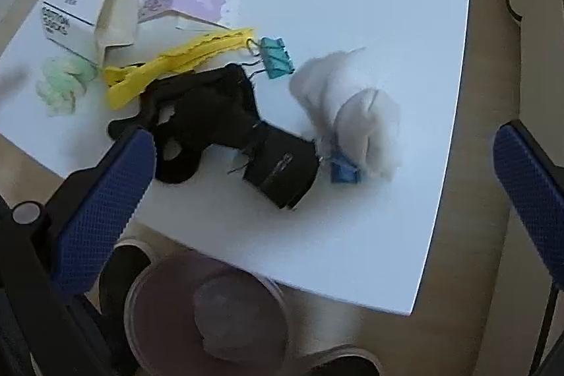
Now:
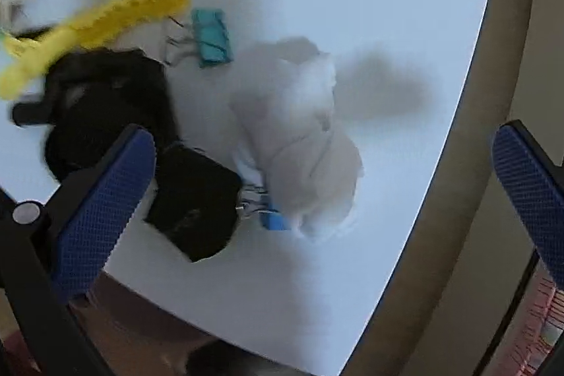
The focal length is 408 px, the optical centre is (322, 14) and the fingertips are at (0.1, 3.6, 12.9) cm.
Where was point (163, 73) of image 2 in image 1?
[247, 78]
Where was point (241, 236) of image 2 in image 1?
[317, 187]
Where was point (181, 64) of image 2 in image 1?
[255, 77]
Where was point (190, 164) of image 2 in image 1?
[272, 136]
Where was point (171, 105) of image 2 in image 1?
[254, 101]
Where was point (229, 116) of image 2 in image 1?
[298, 103]
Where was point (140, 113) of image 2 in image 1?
[236, 99]
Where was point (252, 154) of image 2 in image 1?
[319, 124]
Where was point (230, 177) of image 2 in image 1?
[304, 143]
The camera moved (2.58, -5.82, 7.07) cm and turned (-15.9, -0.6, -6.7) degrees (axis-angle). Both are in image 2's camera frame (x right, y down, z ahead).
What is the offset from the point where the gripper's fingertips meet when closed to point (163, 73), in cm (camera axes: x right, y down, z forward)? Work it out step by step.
In image 1: (247, 78)
Lens distortion: small
With the camera's turn undone = (247, 78) rotated by (15.9, 0.6, 6.7) degrees = (251, -45)
Disparity in y = -45 - 73 = -118 px
Pixels from centre = -45 - 14 = -59 px
Depth = (focal length * move down - pixels from centre * move ahead) / disparity = (408 * (-5.82) - (-59) * 7.07) / (-118) = (-2374.56 - (-417.13)) / (-118) = -1957.43 / (-118) = 16.6 cm
Right of the camera ~ -6.8 cm
Down from the camera ~ 2.5 cm
Offset = (right, down, depth) - fingertips = (-6.8, 2.5, 16.6) - (0.1, 3.6, 12.9) = (-6.9, -1.1, 3.7) cm
Would closing now pinch that exact spot? no
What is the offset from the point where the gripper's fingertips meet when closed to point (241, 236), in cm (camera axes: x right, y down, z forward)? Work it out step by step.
In image 1: (317, 187)
Lens distortion: too large to triangulate
Estimated depth ~ 15.3 cm
Right of the camera ~ -3.5 cm
Down from the camera ~ 9.5 cm
Offset = (right, down, depth) - fingertips = (-3.5, 9.5, 15.3) - (0.1, 3.6, 12.9) = (-3.6, 5.9, 2.4) cm
Would closing now pinch that exact spot? no
